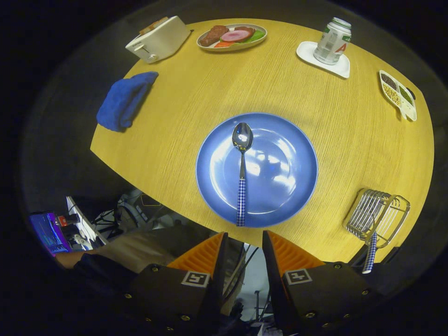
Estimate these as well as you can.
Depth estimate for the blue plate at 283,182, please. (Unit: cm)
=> 24.1 cm
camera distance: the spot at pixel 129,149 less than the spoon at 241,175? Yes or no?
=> No
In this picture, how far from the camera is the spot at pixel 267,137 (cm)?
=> 24.7 cm
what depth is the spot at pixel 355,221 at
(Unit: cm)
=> 18.0 cm
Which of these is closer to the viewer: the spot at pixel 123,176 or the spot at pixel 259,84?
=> The spot at pixel 259,84
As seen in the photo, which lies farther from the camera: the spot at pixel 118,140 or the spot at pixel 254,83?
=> The spot at pixel 118,140
